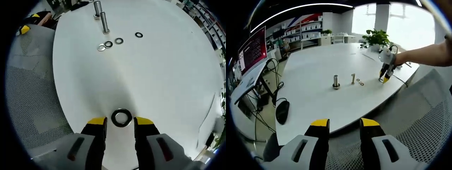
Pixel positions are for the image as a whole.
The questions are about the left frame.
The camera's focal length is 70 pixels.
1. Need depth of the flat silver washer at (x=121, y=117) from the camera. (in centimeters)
13.4 centimeters
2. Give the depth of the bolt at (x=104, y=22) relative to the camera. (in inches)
4.3 inches
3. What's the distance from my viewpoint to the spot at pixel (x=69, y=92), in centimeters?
14.0 centimeters
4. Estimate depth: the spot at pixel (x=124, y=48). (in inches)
5.9 inches
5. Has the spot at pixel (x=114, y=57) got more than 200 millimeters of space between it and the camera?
No
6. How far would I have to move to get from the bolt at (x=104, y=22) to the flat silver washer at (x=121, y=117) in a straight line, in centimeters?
19.4 centimeters
